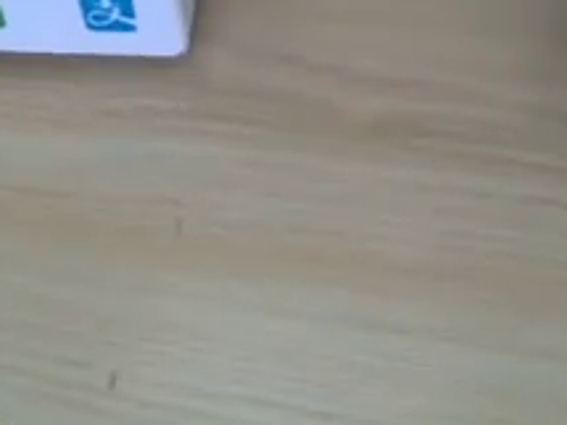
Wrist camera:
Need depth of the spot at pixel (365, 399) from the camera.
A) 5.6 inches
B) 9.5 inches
B
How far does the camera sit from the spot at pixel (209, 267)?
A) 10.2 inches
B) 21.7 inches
A
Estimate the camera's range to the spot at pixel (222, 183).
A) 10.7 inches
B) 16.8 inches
A
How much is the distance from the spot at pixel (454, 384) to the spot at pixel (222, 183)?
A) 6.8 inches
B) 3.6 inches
B
